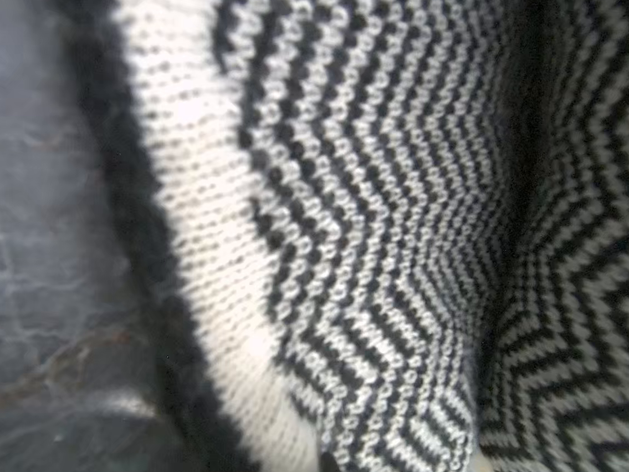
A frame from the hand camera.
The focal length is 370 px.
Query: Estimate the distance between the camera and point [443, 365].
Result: Seen from the camera, point [443, 365] lies at a depth of 121 mm.
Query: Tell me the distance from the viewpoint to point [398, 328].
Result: Point [398, 328] sits 106 mm from the camera.
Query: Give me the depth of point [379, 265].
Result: Point [379, 265] has a depth from the camera of 100 mm.
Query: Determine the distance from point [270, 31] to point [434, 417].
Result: Point [434, 417] lies at a distance from point [270, 31] of about 112 mm.
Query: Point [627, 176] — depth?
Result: From the look of it, point [627, 176] is 101 mm from the camera.
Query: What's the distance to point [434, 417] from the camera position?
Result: In camera coordinates, point [434, 417] has a depth of 119 mm.
